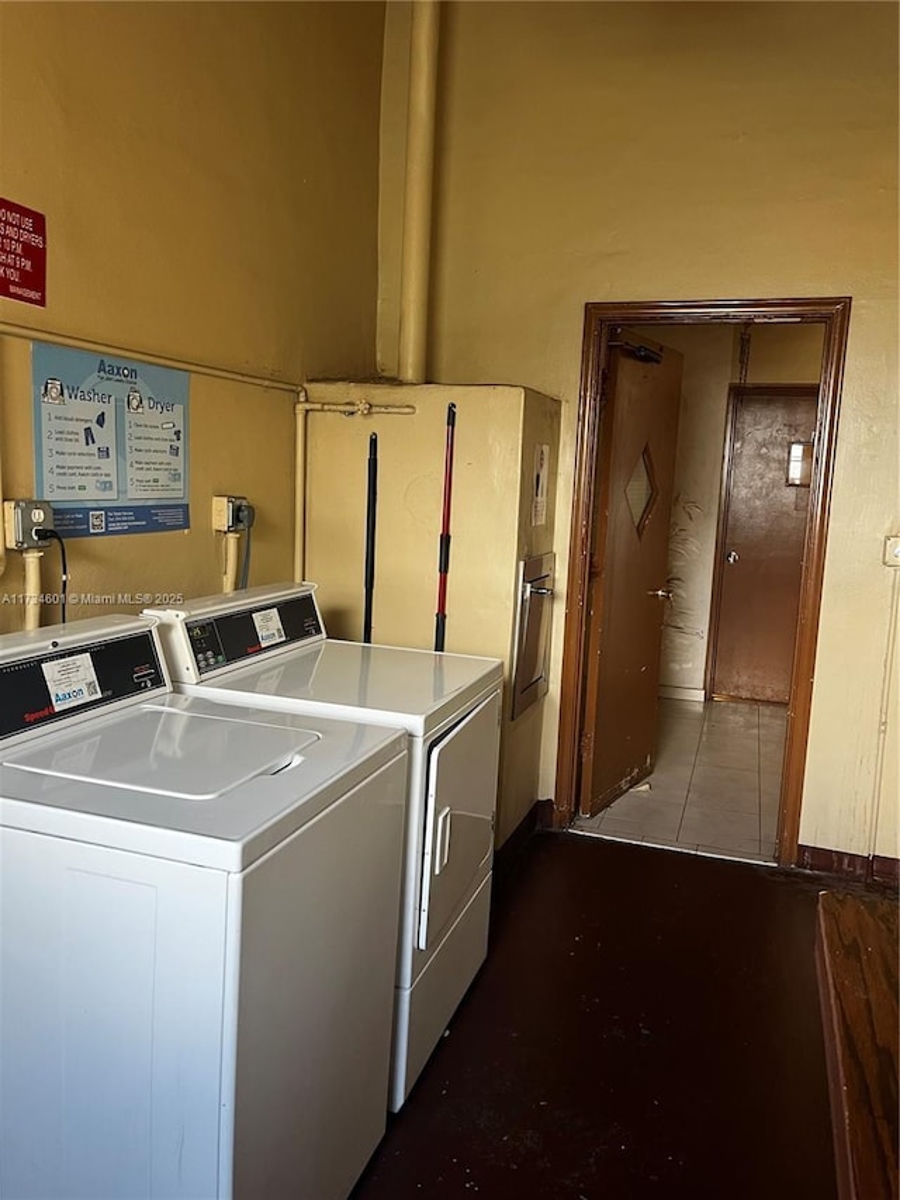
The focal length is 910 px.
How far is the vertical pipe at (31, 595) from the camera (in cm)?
193.9
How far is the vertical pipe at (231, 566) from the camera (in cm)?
266.0
